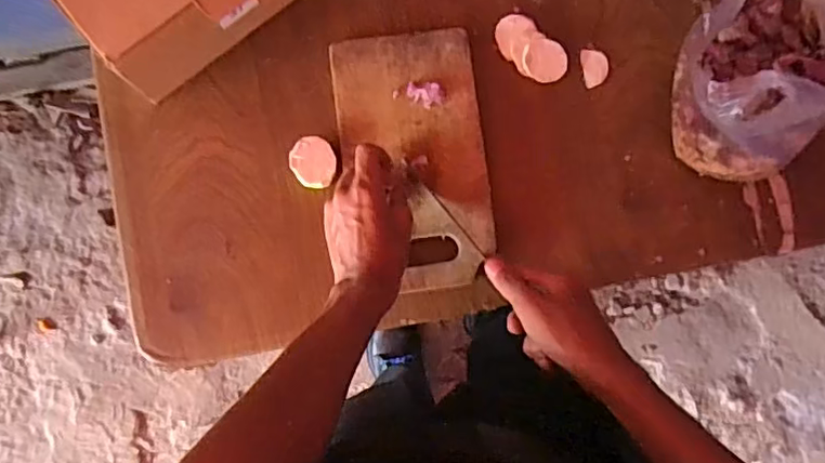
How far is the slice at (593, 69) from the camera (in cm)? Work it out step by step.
Edge pixels: (593, 49), (593, 88)
Actual size ≈ 3.9 cm
Size in the image = 88 - 49 = 39 px
Focal length ≈ 660 px
Distance from the camera = focal length × actual size / size in the image = 660 × 3.9 / 39 = 66.0 cm
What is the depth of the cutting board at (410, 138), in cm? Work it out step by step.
Edge pixels: (393, 35), (430, 290)
Actual size ≈ 24.9 cm
Size in the image = √((430 - 393)² + (290 - 35)²) = 258 px
Distance from the camera = focal length × actual size / size in the image = 660 × 24.9 / 258 = 63.7 cm
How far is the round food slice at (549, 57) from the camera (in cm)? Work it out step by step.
Edge pixels: (546, 37), (546, 83)
Actual size ≈ 4.6 cm
Size in the image = 83 - 37 = 46 px
Distance from the camera = focal length × actual size / size in the image = 660 × 4.6 / 46 = 66.0 cm
